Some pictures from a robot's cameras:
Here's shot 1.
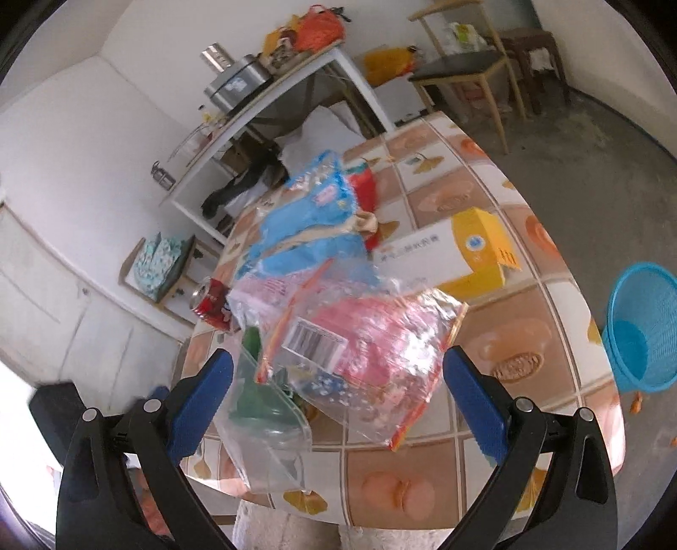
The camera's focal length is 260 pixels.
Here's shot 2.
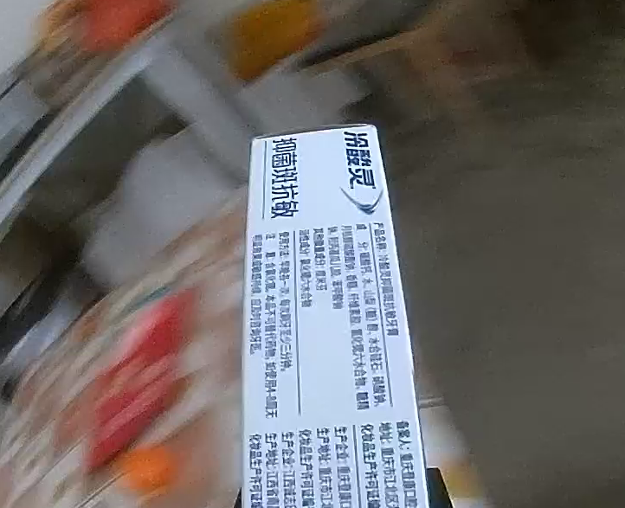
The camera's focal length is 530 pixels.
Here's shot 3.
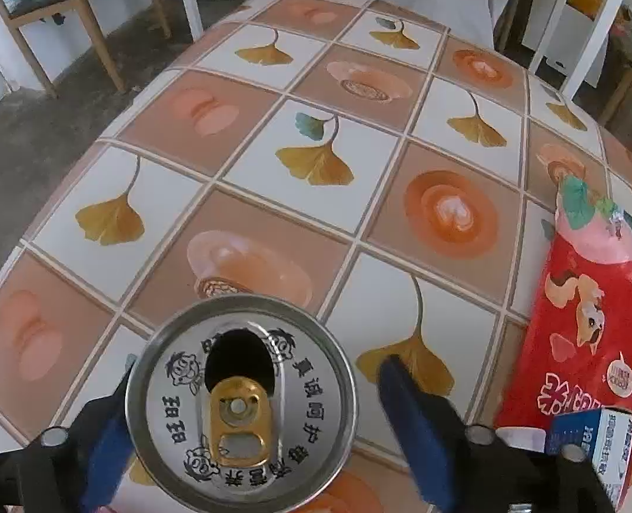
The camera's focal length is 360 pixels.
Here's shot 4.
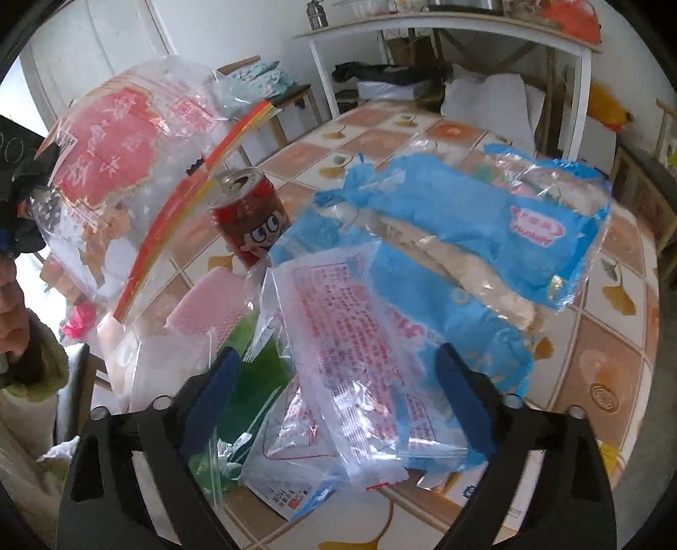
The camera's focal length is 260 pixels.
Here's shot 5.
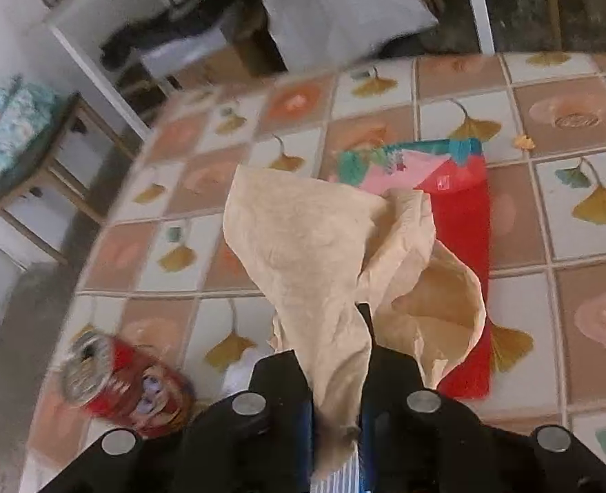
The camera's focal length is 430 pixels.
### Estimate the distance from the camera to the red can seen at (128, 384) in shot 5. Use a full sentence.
The depth of the red can seen at (128, 384) in shot 5 is 25.8 cm.

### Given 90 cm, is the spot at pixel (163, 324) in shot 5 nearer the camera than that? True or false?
True

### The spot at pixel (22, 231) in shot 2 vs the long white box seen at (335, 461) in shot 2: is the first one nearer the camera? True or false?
False

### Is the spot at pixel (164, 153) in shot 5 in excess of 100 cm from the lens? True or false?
False

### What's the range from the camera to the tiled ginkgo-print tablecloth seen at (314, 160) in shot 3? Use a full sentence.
The z-distance from the camera to the tiled ginkgo-print tablecloth seen at (314, 160) in shot 3 is 23.4 cm.

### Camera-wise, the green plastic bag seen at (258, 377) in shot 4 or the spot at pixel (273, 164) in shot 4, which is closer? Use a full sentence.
Of the spot at pixel (273, 164) in shot 4 and the green plastic bag seen at (258, 377) in shot 4, the one nearer the lens is the green plastic bag seen at (258, 377) in shot 4.

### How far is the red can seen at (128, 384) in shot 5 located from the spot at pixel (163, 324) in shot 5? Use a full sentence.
The estimated distance from the spot at pixel (163, 324) in shot 5 to the red can seen at (128, 384) in shot 5 is 12.3 cm.

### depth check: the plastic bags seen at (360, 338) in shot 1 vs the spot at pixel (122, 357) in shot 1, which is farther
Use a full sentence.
Between the plastic bags seen at (360, 338) in shot 1 and the spot at pixel (122, 357) in shot 1, the object deeper in the scene is the spot at pixel (122, 357) in shot 1.

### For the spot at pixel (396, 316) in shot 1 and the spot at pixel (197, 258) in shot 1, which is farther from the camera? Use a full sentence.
Of the pair the spot at pixel (396, 316) in shot 1 and the spot at pixel (197, 258) in shot 1, the one farther out is the spot at pixel (197, 258) in shot 1.

